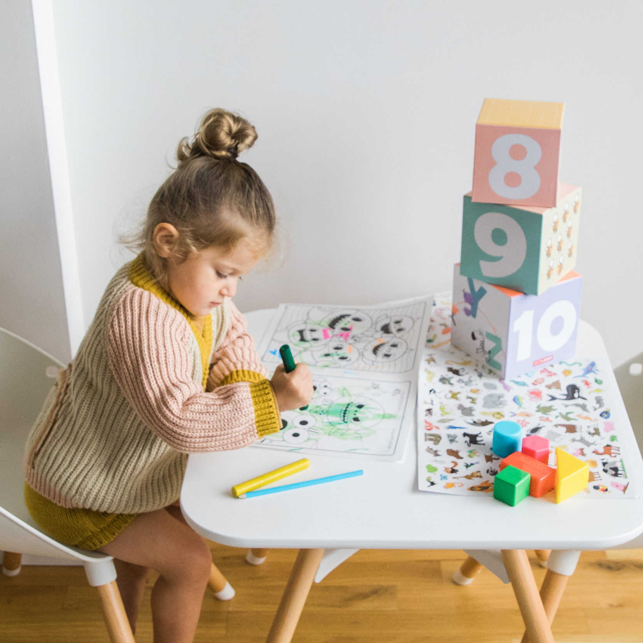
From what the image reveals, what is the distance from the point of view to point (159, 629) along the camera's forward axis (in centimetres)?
138

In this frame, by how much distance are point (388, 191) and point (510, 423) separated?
64 cm

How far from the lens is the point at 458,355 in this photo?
54.5 inches

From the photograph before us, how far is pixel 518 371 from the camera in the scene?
52.0 inches

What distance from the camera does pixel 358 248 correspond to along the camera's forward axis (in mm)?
1673

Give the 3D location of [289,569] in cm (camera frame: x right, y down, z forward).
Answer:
(-7, 52, 176)

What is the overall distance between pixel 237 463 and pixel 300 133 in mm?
690

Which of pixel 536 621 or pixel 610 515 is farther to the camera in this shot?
pixel 536 621

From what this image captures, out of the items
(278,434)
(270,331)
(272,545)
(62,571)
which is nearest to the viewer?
(272,545)

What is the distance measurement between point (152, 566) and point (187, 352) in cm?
38

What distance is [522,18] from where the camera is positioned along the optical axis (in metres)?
1.49

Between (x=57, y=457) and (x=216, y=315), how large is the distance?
314mm

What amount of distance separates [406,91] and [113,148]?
1.79ft

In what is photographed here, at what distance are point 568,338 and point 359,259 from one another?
48cm

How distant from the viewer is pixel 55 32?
1511 millimetres

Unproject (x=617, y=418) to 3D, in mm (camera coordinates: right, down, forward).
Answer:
(422, 139, 1201)

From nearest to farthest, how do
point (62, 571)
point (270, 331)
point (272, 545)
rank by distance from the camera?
1. point (272, 545)
2. point (270, 331)
3. point (62, 571)

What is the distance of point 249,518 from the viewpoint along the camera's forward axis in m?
1.03

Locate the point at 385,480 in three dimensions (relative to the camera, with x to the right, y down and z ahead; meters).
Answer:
(0.08, 0.21, 1.09)

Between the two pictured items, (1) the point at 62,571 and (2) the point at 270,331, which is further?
(1) the point at 62,571

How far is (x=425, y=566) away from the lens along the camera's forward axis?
1.77 metres

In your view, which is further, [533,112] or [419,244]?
[419,244]

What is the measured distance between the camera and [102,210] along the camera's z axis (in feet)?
5.39
